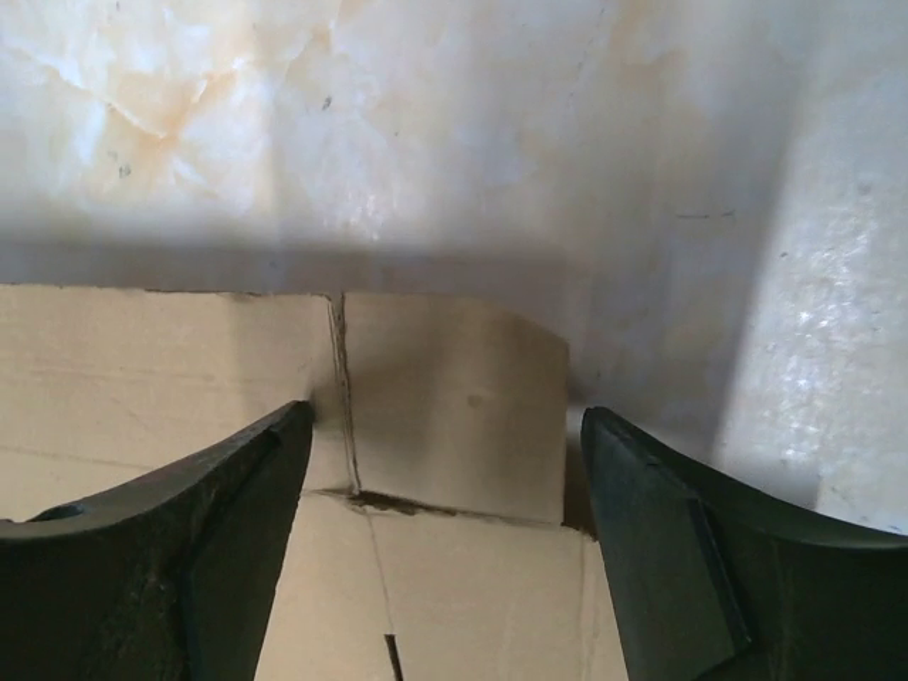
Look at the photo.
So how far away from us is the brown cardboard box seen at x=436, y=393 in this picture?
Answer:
6 in
